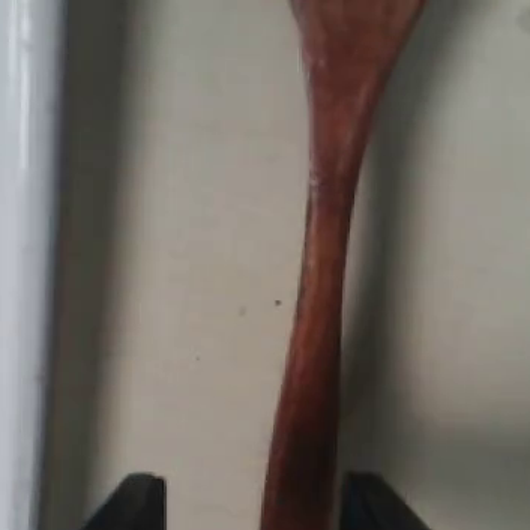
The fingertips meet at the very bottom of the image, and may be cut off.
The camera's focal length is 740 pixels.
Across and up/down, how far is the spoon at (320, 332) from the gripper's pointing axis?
1.3cm right, 2.3cm up
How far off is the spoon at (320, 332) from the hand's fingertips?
About 3.9cm
